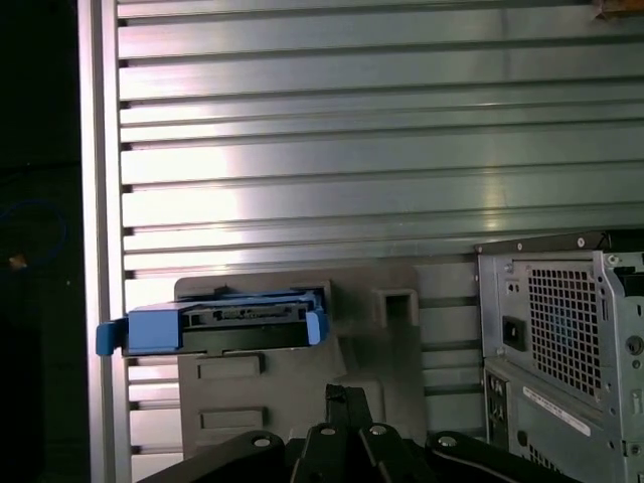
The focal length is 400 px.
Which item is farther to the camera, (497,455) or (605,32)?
(605,32)

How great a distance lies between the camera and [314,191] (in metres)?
0.367

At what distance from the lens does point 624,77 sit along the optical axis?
0.371 meters

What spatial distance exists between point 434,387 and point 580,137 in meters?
0.270

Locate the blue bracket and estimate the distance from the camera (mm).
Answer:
(140, 332), 204 mm

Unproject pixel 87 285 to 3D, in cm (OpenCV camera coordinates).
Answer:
(-21.7, 3.6, 36.3)

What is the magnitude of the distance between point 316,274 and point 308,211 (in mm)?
58

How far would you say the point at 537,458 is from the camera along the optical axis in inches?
10.47

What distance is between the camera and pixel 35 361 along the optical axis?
1.173m

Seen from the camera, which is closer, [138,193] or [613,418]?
[613,418]

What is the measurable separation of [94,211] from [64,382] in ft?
3.515

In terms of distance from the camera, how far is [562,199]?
36.7 cm

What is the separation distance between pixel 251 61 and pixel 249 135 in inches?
2.76

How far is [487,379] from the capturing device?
1.124 ft

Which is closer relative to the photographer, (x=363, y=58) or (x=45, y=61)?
(x=363, y=58)

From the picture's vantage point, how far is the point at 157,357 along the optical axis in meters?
0.361

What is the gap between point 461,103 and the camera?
37.0 centimetres

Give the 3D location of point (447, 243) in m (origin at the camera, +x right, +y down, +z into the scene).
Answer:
(0.115, -0.003, 0.366)
